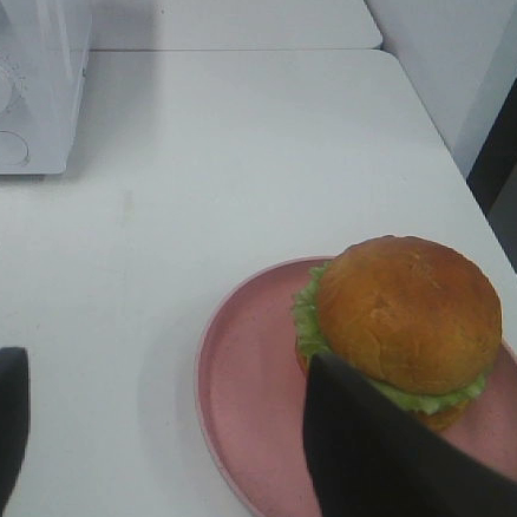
Teleop check — nudging the hand 0.3 meters forward, would it still be short of the burger? Write 1 for yes and 0 for no. 0
Distance from the end of the fingers to the pink plate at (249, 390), please. (in metres) Leave out the unit. 0.252
How far do I need to slide sideways to line up with the burger, in metres? right: 0.123
